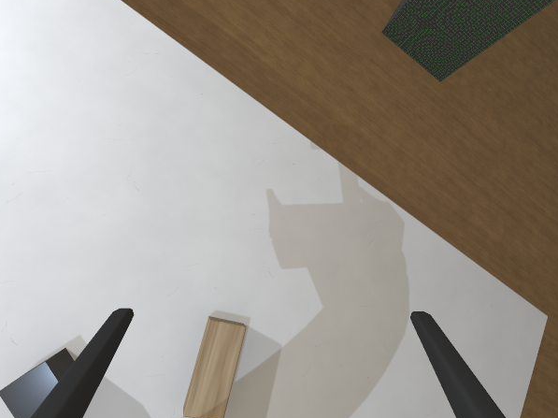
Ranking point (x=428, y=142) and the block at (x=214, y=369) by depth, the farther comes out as point (x=428, y=142).
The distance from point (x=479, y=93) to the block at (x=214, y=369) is two hundred eighteen centimetres.
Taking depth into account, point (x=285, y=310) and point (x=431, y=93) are one hundred eighty centimetres apart.
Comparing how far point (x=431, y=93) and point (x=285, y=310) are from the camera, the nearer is point (x=285, y=310).
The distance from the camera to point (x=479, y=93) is one hundred eighty-four centimetres.
